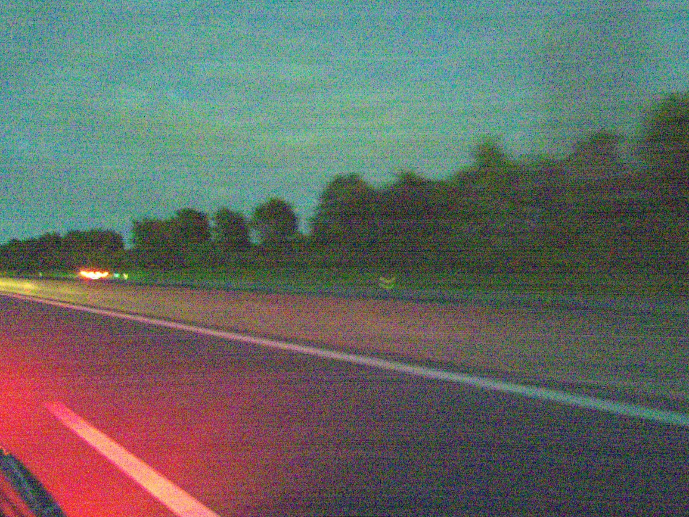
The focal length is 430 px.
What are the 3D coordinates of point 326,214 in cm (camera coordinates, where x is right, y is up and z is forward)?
(-172, 419, 4212)

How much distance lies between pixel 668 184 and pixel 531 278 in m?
9.38

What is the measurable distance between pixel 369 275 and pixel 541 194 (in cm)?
1608

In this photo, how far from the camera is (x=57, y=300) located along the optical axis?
19.5 meters

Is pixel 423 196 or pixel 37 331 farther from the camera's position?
pixel 423 196

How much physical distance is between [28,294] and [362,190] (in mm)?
25441

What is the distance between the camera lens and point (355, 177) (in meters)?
43.5

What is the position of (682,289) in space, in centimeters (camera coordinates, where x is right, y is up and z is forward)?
(1799, -161, 2234)

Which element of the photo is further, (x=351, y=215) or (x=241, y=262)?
(x=241, y=262)

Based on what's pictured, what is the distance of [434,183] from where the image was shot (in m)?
33.2

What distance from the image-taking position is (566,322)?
5152mm

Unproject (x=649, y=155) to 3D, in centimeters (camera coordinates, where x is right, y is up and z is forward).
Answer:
(1804, 591, 2484)

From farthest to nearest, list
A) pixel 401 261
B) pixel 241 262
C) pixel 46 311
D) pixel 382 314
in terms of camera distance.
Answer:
1. pixel 241 262
2. pixel 401 261
3. pixel 46 311
4. pixel 382 314

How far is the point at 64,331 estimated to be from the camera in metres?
10.3

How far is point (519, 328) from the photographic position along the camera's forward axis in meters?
5.51

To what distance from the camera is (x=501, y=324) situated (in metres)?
5.67

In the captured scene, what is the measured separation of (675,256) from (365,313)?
23930 mm

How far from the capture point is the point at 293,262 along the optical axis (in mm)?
46153

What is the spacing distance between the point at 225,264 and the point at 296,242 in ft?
43.3

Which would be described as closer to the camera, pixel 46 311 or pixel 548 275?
pixel 46 311

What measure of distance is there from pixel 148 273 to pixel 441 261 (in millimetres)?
54467

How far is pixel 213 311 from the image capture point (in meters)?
10.6

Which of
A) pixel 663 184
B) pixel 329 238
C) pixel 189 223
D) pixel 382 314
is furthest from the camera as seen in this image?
pixel 189 223
